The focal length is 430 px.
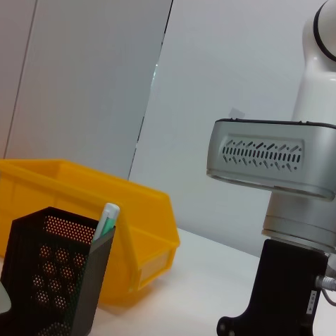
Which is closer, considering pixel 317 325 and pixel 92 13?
pixel 317 325

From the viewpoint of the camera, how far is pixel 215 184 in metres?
0.907

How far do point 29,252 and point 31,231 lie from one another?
1.8cm

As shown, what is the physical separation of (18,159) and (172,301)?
0.294 metres

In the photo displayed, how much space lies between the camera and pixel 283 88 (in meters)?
0.856

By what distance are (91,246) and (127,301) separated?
196 mm

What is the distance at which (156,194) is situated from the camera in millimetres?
588

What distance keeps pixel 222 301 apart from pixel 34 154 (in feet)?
1.131

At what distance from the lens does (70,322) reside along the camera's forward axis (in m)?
0.352

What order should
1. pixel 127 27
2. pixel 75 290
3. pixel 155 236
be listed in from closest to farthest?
pixel 75 290
pixel 155 236
pixel 127 27

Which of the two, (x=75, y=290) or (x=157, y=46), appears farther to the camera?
(x=157, y=46)

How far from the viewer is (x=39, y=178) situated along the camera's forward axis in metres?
0.500

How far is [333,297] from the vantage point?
728mm

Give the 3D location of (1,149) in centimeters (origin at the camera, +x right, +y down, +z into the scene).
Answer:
(-22.5, -2.5, 57.6)

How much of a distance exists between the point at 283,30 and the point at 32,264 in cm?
69.1

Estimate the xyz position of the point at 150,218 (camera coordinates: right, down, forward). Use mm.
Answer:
(-24, 69, 591)

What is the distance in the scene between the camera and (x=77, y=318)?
0.362m

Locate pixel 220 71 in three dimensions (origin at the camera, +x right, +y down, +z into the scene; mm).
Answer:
(109, -199, 890)

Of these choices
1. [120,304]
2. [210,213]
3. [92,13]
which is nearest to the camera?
[120,304]

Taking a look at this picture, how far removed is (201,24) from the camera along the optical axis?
89.7cm

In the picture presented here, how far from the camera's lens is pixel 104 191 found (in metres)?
0.614

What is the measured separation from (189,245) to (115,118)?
28.3 centimetres

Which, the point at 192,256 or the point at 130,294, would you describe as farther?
the point at 192,256
